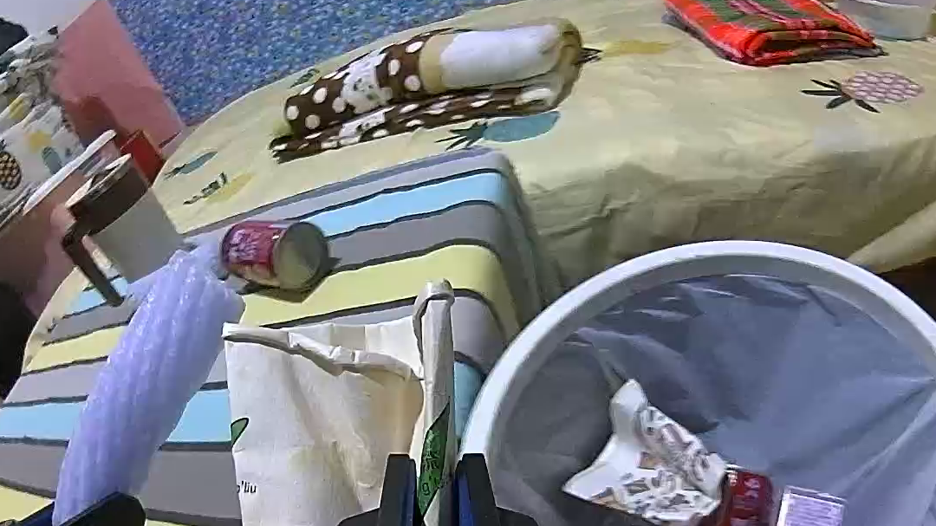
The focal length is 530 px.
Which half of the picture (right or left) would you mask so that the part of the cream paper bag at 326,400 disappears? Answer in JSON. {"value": "left"}
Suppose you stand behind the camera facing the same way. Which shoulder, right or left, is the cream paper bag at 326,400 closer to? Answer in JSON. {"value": "left"}
